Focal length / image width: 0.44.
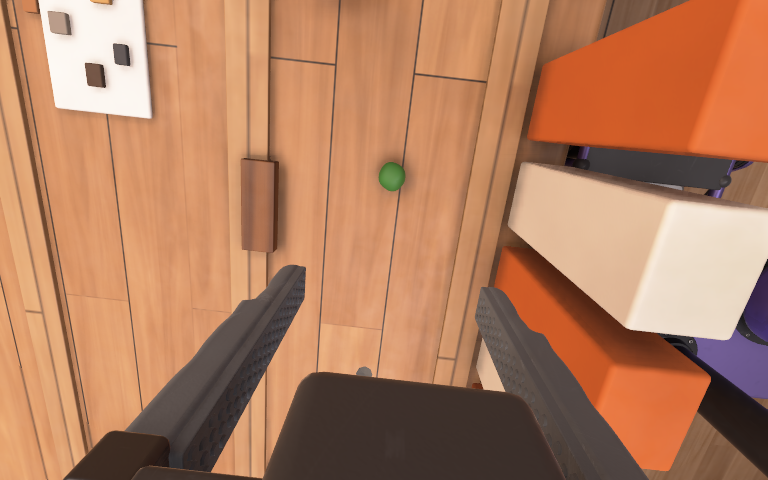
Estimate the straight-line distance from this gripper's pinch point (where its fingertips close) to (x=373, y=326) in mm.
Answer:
460

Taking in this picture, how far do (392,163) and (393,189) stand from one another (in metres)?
0.04

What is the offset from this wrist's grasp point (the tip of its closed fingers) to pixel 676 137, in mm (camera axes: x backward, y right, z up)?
(-70, 192, 93)

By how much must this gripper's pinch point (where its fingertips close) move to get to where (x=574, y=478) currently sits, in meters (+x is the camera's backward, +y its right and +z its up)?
(0.091, 0.037, -0.027)

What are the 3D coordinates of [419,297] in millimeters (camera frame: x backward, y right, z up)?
(-591, 59, -96)

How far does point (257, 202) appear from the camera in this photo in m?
0.53

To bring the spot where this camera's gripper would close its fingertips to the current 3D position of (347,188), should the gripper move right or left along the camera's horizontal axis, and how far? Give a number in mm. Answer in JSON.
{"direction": "left", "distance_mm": 59}

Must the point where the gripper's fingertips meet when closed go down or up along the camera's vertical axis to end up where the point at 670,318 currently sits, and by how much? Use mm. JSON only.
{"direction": "down", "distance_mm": 33}

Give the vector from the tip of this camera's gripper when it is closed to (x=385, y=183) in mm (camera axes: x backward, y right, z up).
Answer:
(-340, -1, 106)

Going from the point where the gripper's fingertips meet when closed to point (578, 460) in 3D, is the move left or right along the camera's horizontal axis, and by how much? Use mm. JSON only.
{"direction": "right", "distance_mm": 39}

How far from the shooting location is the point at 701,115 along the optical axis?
22.0cm

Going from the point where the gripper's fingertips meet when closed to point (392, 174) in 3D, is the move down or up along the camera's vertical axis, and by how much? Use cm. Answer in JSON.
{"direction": "up", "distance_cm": 11.7}

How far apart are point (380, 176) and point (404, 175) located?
34mm

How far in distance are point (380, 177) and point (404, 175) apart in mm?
34

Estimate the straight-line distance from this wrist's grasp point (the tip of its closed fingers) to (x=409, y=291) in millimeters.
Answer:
427

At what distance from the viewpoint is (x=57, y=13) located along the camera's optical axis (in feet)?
1.53

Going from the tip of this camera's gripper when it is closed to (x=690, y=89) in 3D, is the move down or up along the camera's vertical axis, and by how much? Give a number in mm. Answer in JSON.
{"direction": "up", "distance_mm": 122}

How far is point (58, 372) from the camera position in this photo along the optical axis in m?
0.65

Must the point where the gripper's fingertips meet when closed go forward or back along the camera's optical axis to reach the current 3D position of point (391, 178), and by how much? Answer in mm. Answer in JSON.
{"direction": "forward", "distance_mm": 333}

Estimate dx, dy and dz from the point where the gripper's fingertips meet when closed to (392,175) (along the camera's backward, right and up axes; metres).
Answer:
(-0.333, 0.008, 0.116)
